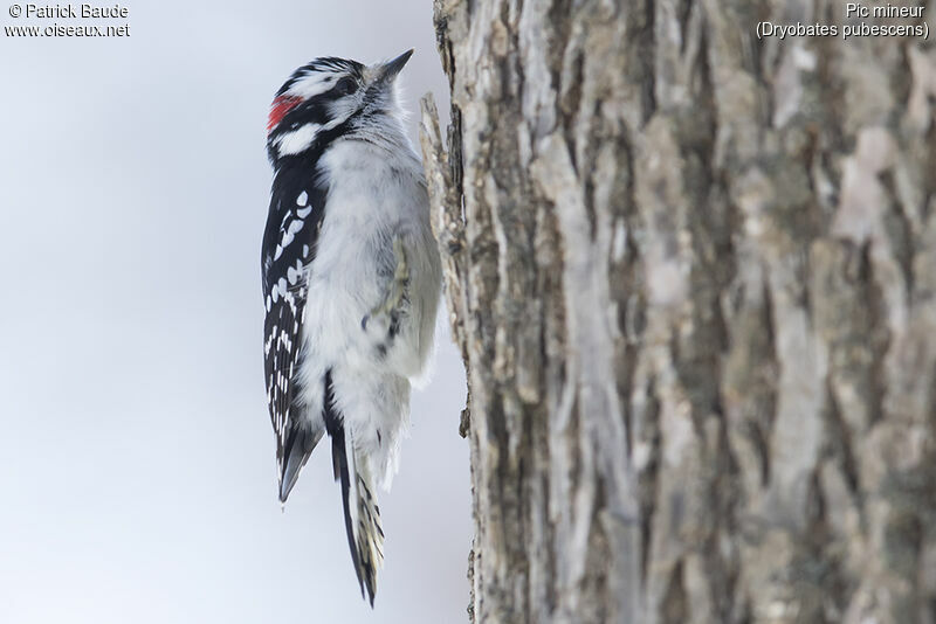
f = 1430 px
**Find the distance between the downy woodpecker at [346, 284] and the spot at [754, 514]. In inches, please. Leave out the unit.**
6.7

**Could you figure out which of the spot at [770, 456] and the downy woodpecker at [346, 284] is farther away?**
downy woodpecker at [346, 284]

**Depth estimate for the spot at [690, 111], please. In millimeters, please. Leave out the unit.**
239

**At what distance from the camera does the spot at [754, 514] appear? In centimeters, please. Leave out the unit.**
22.8

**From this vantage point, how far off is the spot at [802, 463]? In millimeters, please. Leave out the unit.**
227

